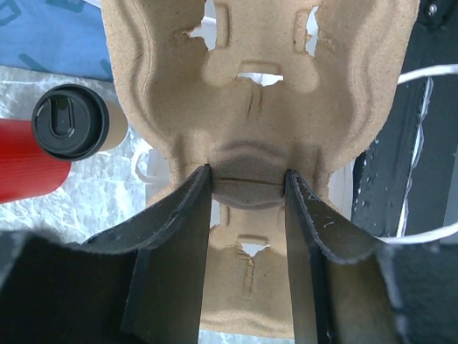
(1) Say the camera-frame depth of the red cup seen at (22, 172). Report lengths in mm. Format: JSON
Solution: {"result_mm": 392}
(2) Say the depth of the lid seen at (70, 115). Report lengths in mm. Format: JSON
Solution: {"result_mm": 375}
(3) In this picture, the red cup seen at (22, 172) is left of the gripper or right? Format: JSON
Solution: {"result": "left"}
